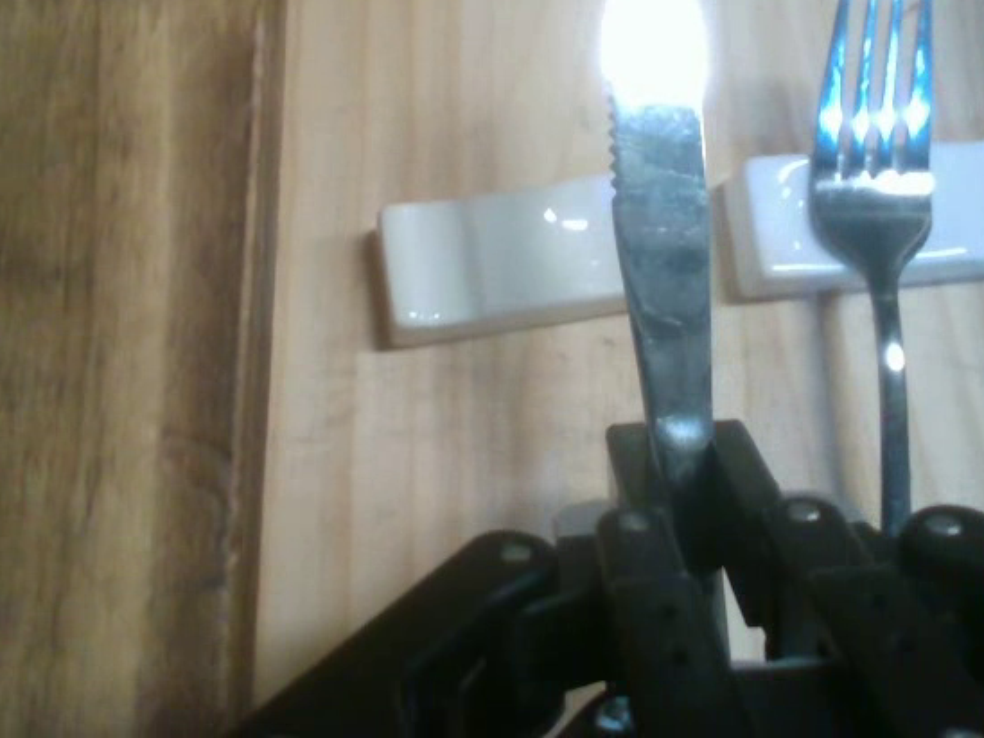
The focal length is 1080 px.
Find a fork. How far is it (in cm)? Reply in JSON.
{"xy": [871, 182], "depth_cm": 25.6}
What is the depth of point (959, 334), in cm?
26.8
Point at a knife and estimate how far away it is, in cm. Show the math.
Pixel: (632, 72)
Opposite edges: (615, 196), (706, 195)
Apparent size = √((706 − 615)² + (196 − 195)²) = 91 px
True size ≈ 1.4 cm
Distance from the camera = focal length × true size / apparent size = 1080 × 1.4 / 91 = 16.6 cm
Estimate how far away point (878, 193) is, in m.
0.255
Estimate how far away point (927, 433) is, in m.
0.261
